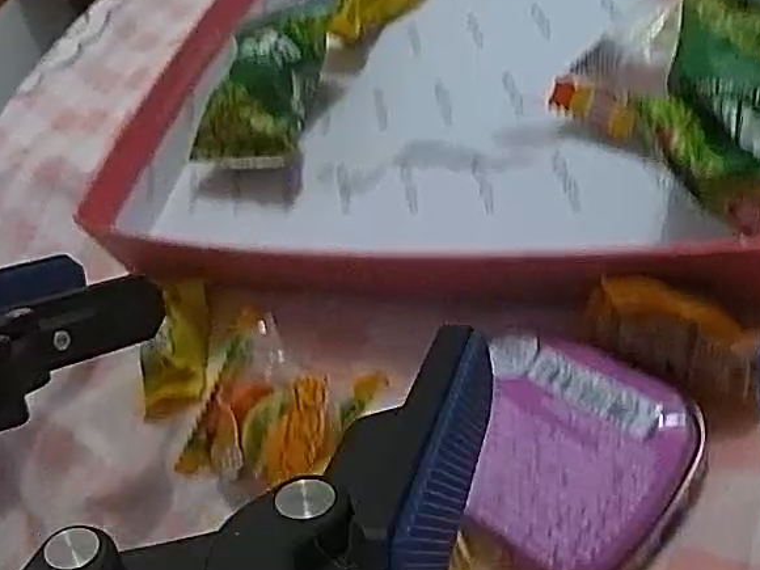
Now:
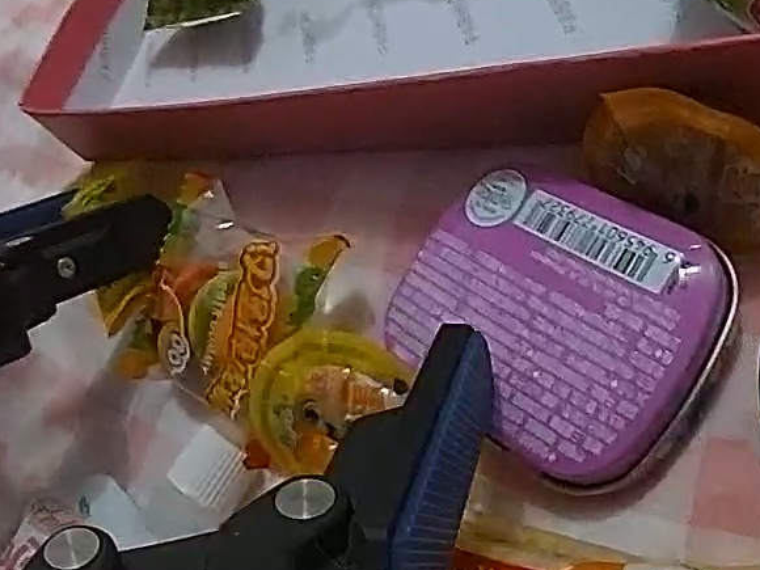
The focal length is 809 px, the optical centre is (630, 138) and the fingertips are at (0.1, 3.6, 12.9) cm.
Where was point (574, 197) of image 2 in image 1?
[576, 356]
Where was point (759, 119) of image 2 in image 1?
[726, 306]
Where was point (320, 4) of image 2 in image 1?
[355, 159]
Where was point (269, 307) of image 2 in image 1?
[318, 429]
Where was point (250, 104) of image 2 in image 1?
[298, 257]
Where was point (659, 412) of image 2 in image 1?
[637, 529]
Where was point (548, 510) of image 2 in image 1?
out of view
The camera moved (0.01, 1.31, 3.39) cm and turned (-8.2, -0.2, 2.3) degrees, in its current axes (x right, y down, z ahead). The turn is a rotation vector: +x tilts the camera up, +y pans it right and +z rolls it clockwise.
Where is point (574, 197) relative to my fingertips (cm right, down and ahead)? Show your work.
Match in image 1: (576, 356)
Lens distortion: too large to triangulate
Estimated depth ≈ 14.0 cm
Right of the camera = (x - centre x) * depth / focal length = (574 - 630) * 14.0 / 809 = -1.0 cm
Down from the camera = (y - centre y) * depth / focal length = (197 - 138) * 14.0 / 809 = 1.0 cm
Offset = (right, down, depth) - fingertips = (-1.0, 1.0, 14.0) - (0.1, 3.6, 12.9) = (-1.1, -2.6, 1.1) cm
Between the fingers? no
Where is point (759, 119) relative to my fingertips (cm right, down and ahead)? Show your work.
Match in image 1: (726, 306)
Lens distortion: small
Corrected for the turn = (726, 306) rotated by (8.2, 0.2, -2.3) degrees = (731, 184)
Parallax in y = 184 - 119 = 65 px
Pixels from centre = 184 - 138 = 46 px
Depth = (focal length * move down - pixels from centre * move ahead) / parallax = (809 * 1.31 - 46 * 3.39) / 65 = (1059.79 - 155.94) / 65 = 903.85 / 65 = 13.9 cm
Right of the camera = (x - centre x) * depth / focal length = (759 - 630) * 13.9 / 809 = 2.2 cm
Down from the camera = (y - centre y) * depth / focal length = (119 - 138) * 13.9 / 809 = -0.3 cm
Offset = (right, down, depth) - fingertips = (2.2, -0.3, 13.9) - (0.1, 3.6, 12.9) = (2.1, -3.9, 1.0) cm
Between the fingers? no
